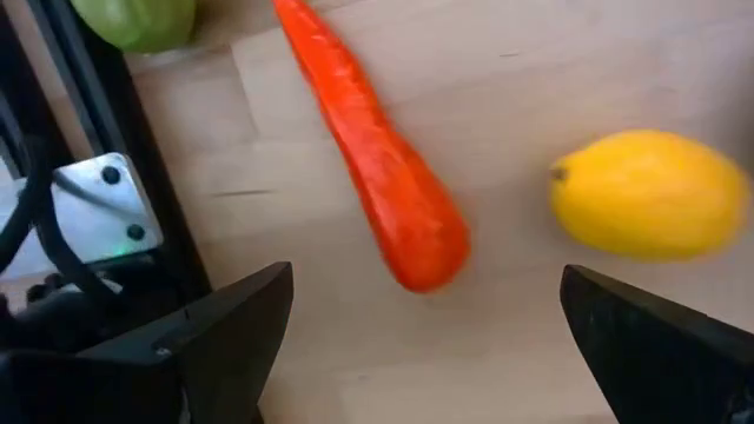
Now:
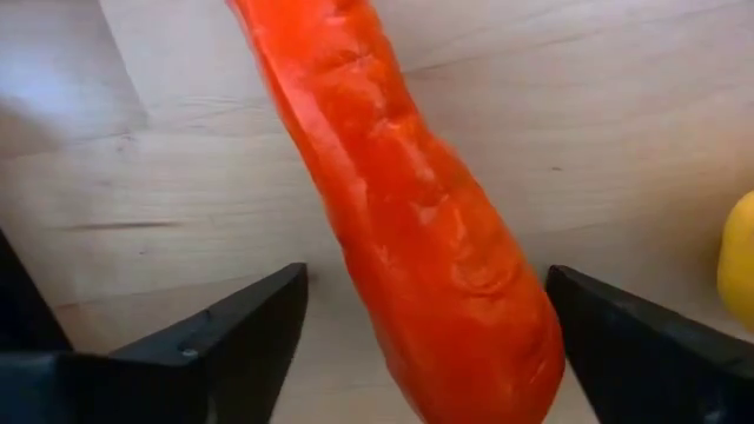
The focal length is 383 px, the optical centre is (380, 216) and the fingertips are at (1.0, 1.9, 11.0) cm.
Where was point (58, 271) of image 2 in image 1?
[205, 221]
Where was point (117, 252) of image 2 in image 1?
[238, 209]
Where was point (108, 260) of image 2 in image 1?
[233, 214]
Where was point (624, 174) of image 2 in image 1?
[509, 155]
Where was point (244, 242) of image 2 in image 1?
[309, 199]
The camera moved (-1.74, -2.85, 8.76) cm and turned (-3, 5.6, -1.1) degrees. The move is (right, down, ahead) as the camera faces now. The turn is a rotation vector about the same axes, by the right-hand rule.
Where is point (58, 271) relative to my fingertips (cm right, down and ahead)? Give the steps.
Match in image 1: (205, 221)
Lens distortion: small
With the camera's turn undone = (205, 221) rotated by (3, -5.6, 1.1) degrees = (157, 197)
Parallax in x = 157 - 58 = 99 px
Pixels from centre = 157 - 380 = -223 px
Depth = (focal length · move right - pixels from centre · move ahead) / parallax = (383 · (-1.74) - (-223) · 8.76) / 99 = (-666.42 - (-1953.48)) / 99 = 1287.06 / 99 = 13.0 cm
Right of the camera ≈ -11.1 cm
Down from the camera ≈ 1.9 cm
From the fingertips = (right, down, depth) - fingertips = (-11.1, 1.9, 13.0) - (1.0, 1.9, 11.0) = (-12.1, 0.0, 2.0) cm
Would the fingertips close on that exact spot? no
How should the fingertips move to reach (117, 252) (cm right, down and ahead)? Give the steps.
Match in image 1: (238, 209)
Lens distortion: small
With the camera's turn undone = (238, 209) rotated by (3, -5.6, 1.1) degrees = (194, 185)
Parallax in x = 194 - 117 = 77 px
Pixels from centre = 194 - 380 = -186 px
Depth = (focal length · move right - pixels from centre · move ahead) / parallax = (383 · (-1.74) - (-186) · 8.76) / 77 = (-666.42 - (-1629.36)) / 77 = 962.94 / 77 = 12.5 cm
Right of the camera = (x - centre x) · depth / focal length = (117 - 380) · 12.5 / 383 = -8.6 cm
Down from the camera = (y - centre y) · depth / focal length = (252 - 216) · 12.5 / 383 = 1.2 cm
From the fingertips = (right, down, depth) - fingertips = (-8.6, 1.2, 12.5) - (1.0, 1.9, 11.0) = (-9.6, -0.7, 1.5) cm
Would the fingertips close on that exact spot? no
